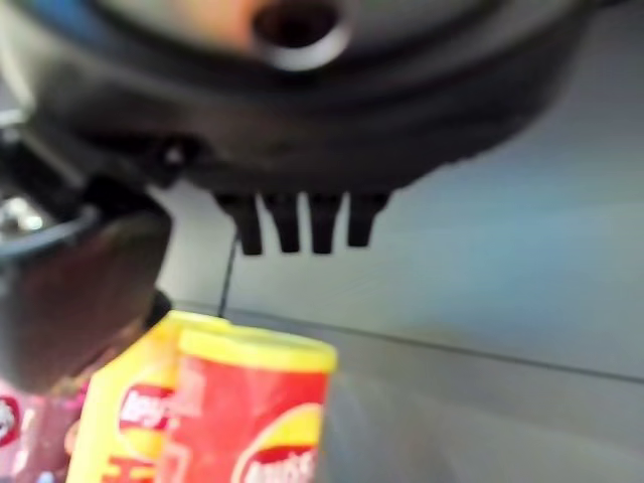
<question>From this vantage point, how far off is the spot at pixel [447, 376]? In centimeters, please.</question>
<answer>Close to 23.9 cm.</answer>
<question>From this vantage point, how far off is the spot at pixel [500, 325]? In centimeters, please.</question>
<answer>Close to 22.5 cm.</answer>
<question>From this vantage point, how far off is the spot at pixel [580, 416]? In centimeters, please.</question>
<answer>Close to 18.6 cm.</answer>
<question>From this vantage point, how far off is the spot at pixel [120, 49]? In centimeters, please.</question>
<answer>Close to 4.3 cm.</answer>
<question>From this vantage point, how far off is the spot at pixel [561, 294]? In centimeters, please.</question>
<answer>Close to 20.7 cm.</answer>
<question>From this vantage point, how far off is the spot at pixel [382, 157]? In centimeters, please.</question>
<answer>Close to 6.5 cm.</answer>
